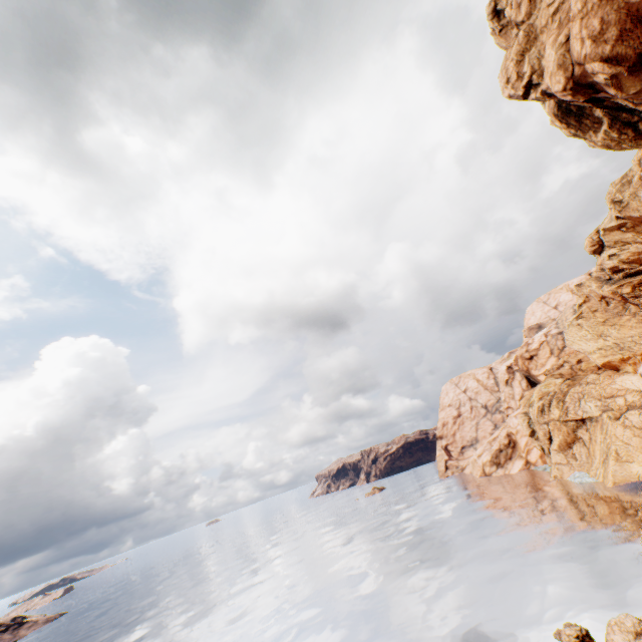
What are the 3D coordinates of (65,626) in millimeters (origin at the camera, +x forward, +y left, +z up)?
(79562, 63277, -75709)

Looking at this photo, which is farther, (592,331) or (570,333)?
(570,333)

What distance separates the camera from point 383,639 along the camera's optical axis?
27.4 m

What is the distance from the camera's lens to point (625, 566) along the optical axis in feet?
83.9

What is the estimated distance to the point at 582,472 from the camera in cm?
5097

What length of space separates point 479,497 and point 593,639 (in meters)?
46.0

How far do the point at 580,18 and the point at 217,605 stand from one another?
75925 mm

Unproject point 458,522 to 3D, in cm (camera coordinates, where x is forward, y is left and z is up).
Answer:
(5091, -2187, -3190)

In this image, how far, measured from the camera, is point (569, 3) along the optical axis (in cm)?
1266

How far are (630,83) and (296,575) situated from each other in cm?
6811

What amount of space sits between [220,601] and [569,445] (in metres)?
65.3

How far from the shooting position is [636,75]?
11.1m

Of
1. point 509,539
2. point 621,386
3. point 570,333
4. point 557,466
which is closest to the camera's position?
point 509,539

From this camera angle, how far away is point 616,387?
5238 centimetres

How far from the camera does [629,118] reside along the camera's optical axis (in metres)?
15.3

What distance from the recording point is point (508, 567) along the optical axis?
3184cm

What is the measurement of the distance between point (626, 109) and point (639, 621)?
2522cm

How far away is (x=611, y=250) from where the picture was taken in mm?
44688

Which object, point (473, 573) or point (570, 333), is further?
point (570, 333)

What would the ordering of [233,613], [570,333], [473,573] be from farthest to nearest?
[570,333], [233,613], [473,573]

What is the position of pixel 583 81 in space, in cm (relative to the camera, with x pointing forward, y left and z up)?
(1266, -1034, 943)

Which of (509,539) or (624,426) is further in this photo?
(624,426)

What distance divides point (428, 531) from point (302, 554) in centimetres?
2953
